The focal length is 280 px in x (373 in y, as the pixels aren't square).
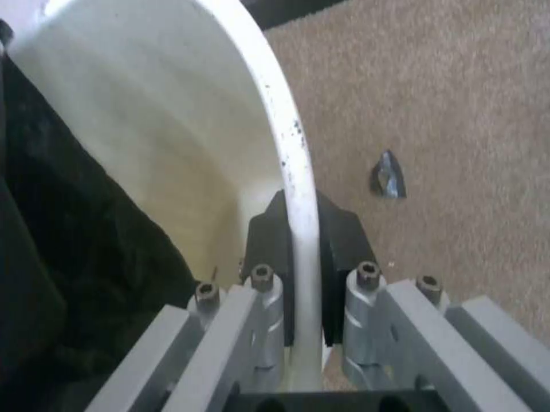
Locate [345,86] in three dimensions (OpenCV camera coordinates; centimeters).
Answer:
(9.8, -12.5, 38.7)

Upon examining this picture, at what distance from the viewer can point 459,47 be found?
356 millimetres

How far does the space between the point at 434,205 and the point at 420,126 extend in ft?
0.26

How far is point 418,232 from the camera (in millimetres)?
335

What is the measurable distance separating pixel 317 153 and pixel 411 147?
4.69 inches

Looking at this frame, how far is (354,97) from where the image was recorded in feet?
1.25

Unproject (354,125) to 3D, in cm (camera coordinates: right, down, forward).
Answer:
(10.8, -8.2, 37.5)

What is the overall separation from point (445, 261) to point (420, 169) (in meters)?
0.09

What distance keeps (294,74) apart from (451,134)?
0.22 metres

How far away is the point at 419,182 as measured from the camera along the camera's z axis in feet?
1.12

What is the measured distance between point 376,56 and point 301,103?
0.11 meters

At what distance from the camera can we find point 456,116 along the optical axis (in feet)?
1.13

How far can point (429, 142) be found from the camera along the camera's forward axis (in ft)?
1.14

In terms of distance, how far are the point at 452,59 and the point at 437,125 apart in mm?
71

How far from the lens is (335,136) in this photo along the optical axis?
38.1cm

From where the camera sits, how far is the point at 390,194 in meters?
0.35

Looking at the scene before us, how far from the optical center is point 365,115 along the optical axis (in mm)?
373

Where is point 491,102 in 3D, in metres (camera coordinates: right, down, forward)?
(0.266, -0.095, 0.336)
